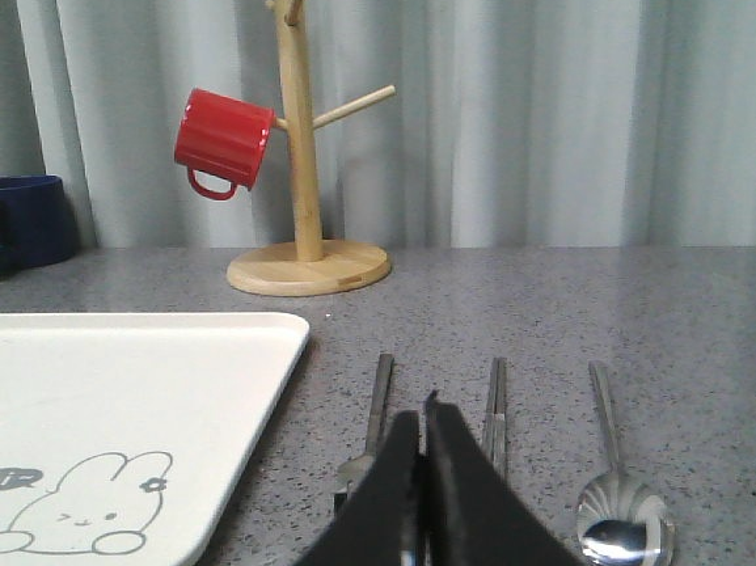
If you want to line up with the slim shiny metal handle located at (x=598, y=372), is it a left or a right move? That's right.
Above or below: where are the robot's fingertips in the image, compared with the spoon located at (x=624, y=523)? In the image, the robot's fingertips are above the spoon located at (x=624, y=523).
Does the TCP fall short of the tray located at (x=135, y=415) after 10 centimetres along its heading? yes
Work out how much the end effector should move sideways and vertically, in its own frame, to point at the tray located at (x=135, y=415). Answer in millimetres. The in-plane displacement from the gripper axis to the tray located at (x=135, y=415) amounts to 157 millimetres to the left and 123 millimetres down.
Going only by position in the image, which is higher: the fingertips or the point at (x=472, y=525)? In the image, the fingertips appear higher than the point at (x=472, y=525).
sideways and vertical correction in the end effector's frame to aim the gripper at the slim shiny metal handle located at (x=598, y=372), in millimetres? Go 106 millimetres to the right and 120 millimetres down.
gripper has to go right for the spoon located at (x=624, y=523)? yes
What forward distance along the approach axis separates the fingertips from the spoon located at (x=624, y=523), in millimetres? Approximately 108 millimetres.
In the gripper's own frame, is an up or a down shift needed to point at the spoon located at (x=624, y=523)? In the gripper's own frame, the vertical direction toward the spoon located at (x=624, y=523) is down.
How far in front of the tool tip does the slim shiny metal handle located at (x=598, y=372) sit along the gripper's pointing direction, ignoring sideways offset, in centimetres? Approximately 25.1 centimetres.
